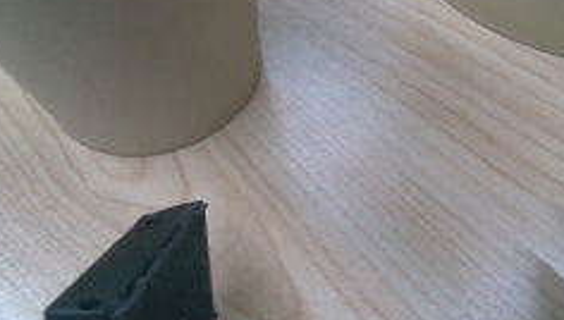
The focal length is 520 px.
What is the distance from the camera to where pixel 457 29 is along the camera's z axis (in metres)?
0.14

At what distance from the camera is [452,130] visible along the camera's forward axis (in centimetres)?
12.0

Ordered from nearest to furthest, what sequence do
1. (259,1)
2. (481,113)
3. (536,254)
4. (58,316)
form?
(58,316) → (536,254) → (481,113) → (259,1)

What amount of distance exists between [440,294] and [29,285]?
8.3 cm

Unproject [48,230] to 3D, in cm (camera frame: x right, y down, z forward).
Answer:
(-4.9, 1.5, 11.8)

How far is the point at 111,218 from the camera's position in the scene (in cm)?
11.7

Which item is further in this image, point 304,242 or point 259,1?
point 259,1

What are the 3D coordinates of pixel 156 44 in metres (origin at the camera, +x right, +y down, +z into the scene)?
(-0.022, -0.021, 0.098)

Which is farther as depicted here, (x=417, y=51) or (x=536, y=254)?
(x=417, y=51)

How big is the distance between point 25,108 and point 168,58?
2.15 inches

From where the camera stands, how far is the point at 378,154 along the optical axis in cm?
11.9

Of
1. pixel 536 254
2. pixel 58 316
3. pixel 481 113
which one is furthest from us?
pixel 481 113

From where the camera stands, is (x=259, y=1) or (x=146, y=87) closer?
(x=146, y=87)

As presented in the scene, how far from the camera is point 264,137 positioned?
12.5 cm

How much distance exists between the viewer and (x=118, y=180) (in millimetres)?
123

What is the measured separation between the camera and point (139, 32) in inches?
3.75

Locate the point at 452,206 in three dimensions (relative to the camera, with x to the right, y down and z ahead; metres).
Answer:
(0.037, 0.010, 0.109)

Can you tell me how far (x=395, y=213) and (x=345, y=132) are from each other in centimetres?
2.4

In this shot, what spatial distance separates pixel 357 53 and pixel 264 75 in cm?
2.5

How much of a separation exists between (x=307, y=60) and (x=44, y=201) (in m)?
0.07

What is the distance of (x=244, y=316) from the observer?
10.2 centimetres

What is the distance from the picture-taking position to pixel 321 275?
104 millimetres
